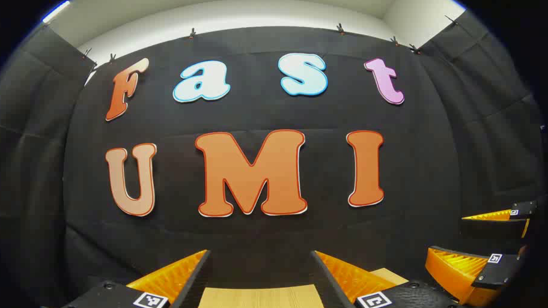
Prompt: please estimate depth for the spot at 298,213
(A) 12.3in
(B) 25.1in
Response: B

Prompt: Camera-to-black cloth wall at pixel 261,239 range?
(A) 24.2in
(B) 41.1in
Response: A

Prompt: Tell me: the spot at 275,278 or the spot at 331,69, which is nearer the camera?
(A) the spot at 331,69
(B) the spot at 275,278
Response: B

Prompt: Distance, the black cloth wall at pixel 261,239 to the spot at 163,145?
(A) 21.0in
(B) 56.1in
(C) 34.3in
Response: A

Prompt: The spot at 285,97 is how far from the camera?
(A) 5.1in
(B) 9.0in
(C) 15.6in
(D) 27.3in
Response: D

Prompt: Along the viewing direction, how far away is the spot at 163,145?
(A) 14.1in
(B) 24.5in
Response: B

